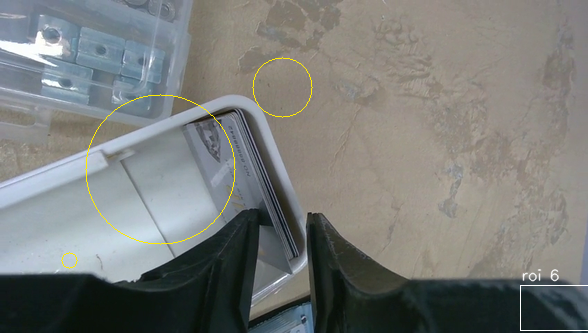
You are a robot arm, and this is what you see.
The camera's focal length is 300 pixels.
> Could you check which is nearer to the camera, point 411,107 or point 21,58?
point 21,58
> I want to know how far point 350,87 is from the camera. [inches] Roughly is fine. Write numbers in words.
nine inches
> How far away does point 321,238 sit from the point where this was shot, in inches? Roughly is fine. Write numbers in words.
four inches
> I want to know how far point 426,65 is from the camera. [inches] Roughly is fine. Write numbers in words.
eleven inches
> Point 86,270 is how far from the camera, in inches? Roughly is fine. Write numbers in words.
six inches
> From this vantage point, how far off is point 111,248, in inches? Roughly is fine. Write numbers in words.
seven inches
